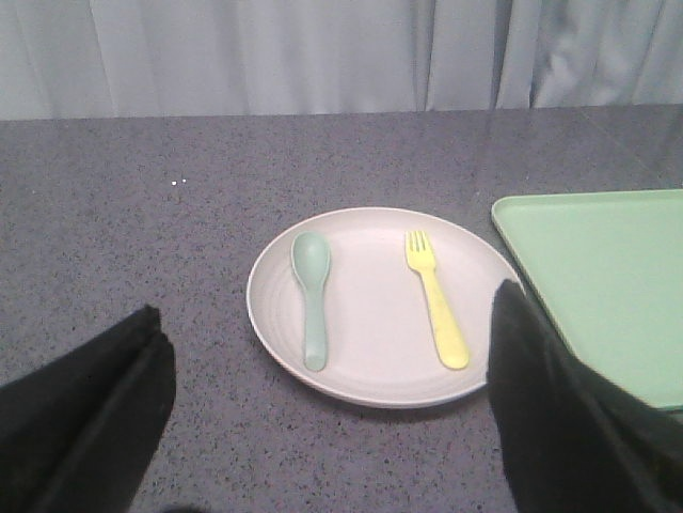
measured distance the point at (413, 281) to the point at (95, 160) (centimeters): 42
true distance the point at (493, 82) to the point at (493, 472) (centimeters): 58
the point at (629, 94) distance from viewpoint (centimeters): 80
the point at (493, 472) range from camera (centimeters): 33
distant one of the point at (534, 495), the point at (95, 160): point at (95, 160)
